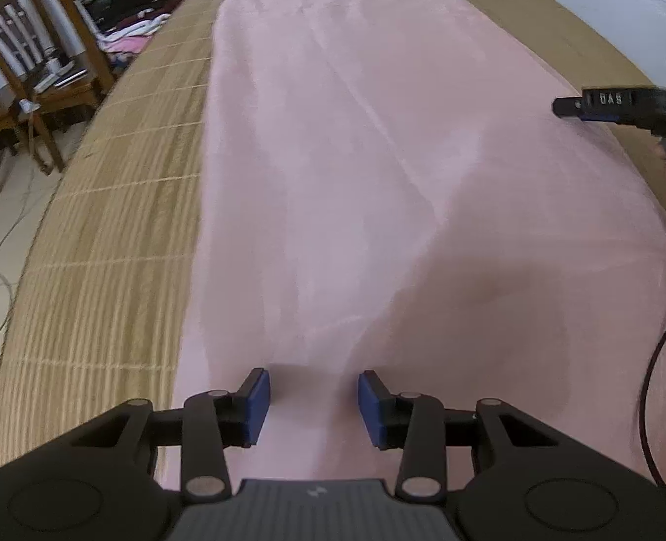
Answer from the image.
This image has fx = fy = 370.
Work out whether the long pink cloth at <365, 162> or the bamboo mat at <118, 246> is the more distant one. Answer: long pink cloth
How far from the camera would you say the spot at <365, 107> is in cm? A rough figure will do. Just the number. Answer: 27
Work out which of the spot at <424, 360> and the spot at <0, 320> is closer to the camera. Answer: spot at <424, 360>
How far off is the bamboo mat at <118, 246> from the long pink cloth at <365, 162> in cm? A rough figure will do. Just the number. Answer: 17
